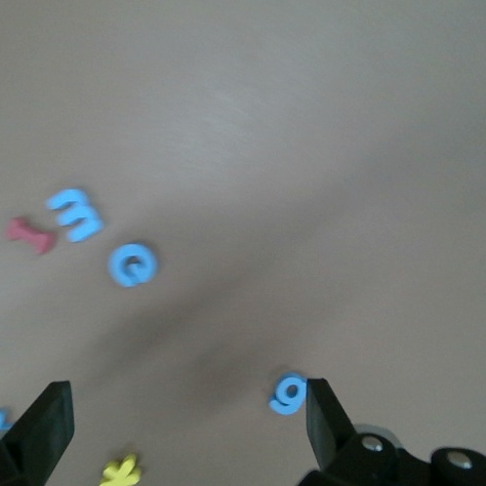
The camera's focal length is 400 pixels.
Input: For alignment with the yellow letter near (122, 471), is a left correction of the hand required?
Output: Yes.
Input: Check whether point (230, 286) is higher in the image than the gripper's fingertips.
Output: Yes.
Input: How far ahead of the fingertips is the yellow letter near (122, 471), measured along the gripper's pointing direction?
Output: 14.8 cm.
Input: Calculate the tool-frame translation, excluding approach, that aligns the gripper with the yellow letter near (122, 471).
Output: Left 6.6 cm, down 14.9 cm.
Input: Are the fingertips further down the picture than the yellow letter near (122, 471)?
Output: No.
